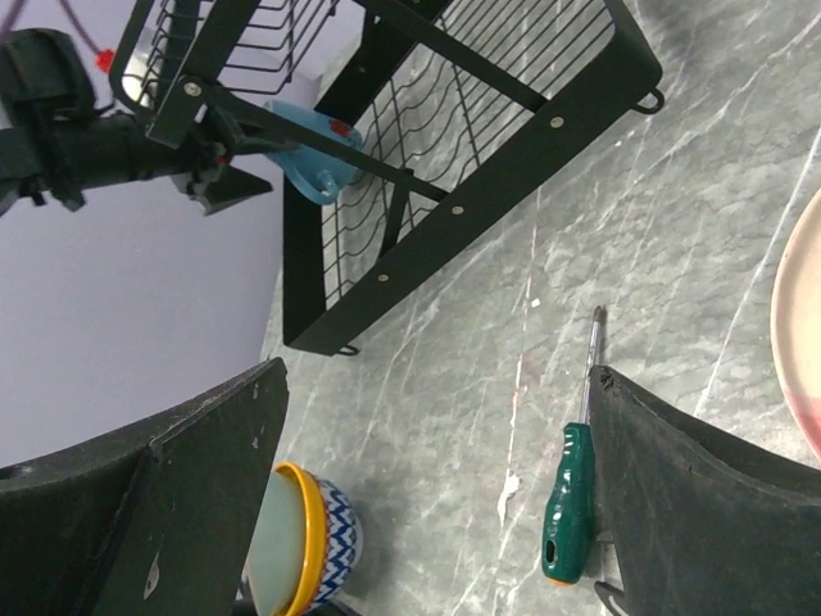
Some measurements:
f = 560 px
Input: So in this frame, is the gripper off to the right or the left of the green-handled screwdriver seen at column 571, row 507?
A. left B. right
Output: A. left
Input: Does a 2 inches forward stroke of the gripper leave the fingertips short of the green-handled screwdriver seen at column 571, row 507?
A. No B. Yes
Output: A. No
